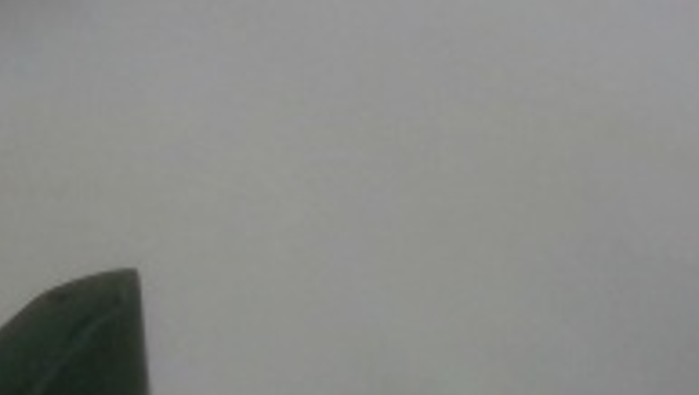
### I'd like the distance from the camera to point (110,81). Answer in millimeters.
Somewhere near 299 mm.

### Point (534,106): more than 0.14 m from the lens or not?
Yes.

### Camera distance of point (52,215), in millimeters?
Maybe 254 mm.

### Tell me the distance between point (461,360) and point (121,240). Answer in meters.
approx 0.111 m

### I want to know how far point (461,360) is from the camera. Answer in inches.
About 8.1 in from the camera.

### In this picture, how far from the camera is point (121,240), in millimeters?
Point (121,240) sits about 243 mm away.

